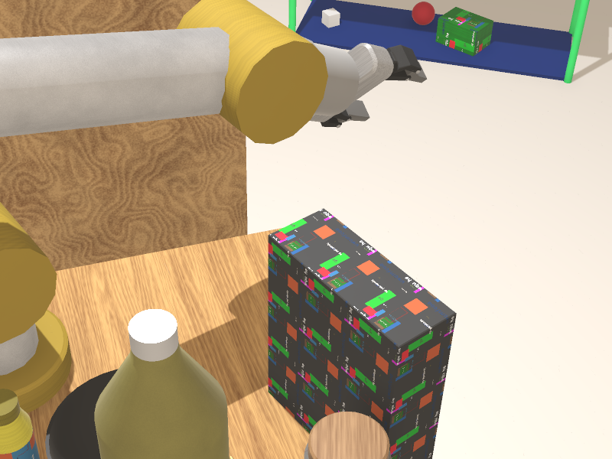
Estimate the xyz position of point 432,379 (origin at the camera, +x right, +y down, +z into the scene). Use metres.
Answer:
(0.104, 0.124, 0.827)

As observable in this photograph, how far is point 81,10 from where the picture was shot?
1.257 metres

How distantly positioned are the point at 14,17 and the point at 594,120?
1736 millimetres

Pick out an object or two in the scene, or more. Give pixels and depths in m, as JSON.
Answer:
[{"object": "box", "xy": [354, 334], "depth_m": 0.808}]

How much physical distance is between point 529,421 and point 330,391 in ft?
3.373

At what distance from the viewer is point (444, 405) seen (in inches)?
72.40

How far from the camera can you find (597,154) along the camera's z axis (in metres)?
2.465

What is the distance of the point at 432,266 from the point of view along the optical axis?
2131 millimetres

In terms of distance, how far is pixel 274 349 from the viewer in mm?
939

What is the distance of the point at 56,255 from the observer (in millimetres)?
1482

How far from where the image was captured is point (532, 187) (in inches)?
92.72

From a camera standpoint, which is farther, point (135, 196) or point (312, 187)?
point (312, 187)

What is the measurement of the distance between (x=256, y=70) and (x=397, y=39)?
6.730 feet

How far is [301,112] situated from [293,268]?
0.550 feet

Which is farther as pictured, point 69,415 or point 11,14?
point 11,14

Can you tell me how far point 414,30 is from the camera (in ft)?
9.528

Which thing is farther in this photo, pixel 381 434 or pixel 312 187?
pixel 312 187

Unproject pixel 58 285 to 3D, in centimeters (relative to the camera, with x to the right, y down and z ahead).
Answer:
(-27.0, 6.1, 109.9)
